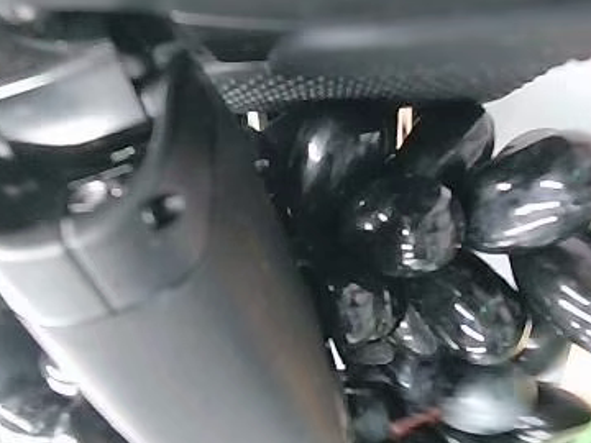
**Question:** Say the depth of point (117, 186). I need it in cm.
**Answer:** 5.7 cm

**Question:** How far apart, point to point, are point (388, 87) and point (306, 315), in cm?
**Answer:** 3.9 cm

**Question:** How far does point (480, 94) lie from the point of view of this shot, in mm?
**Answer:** 81 mm

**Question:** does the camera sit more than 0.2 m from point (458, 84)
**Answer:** no

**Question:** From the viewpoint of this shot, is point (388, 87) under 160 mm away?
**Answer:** yes

